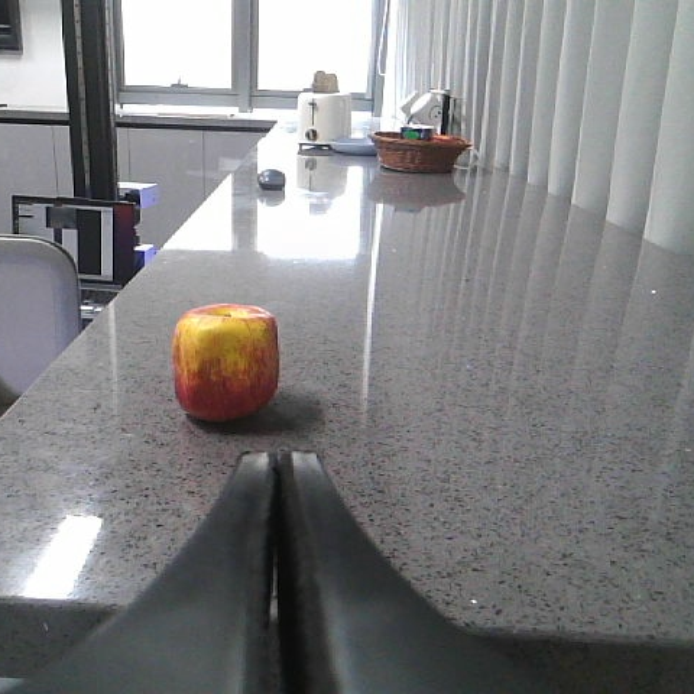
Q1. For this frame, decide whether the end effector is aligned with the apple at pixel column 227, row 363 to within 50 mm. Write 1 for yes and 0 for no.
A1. 0

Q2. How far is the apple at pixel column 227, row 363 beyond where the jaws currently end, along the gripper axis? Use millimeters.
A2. 281 mm

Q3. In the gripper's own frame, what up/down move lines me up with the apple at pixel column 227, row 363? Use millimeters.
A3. down by 103 mm

